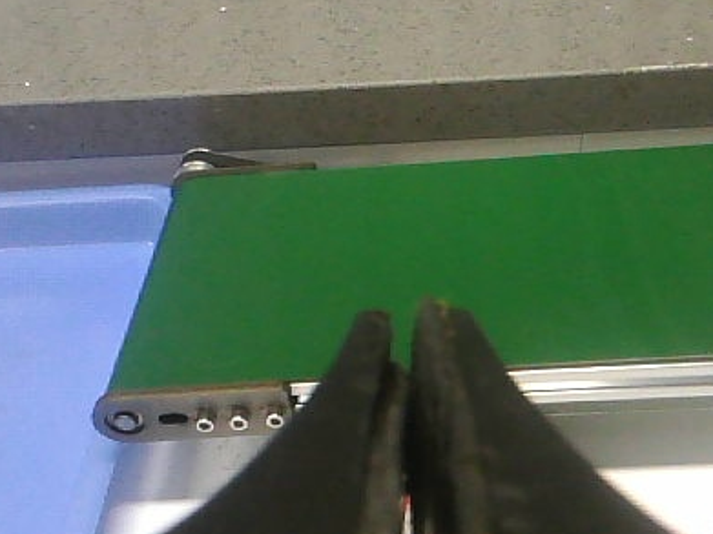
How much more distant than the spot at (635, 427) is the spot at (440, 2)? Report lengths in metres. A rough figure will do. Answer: 0.15 m
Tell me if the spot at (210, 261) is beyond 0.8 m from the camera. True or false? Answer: false
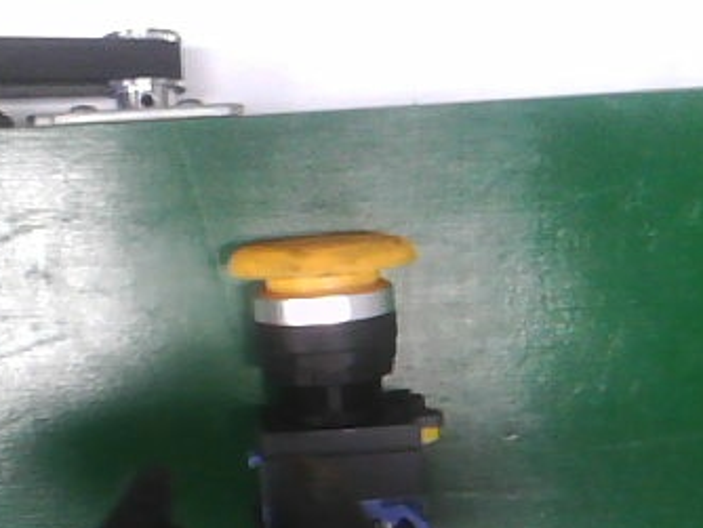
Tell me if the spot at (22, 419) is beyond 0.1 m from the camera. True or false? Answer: true
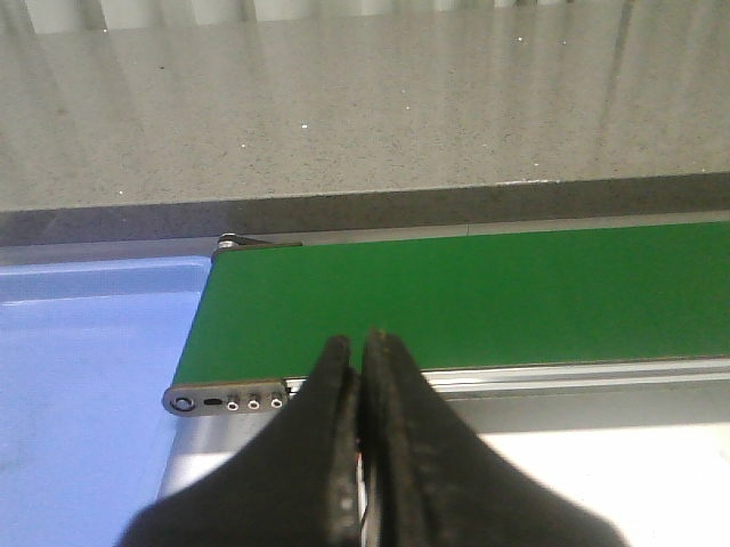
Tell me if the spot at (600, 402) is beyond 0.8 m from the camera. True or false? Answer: false
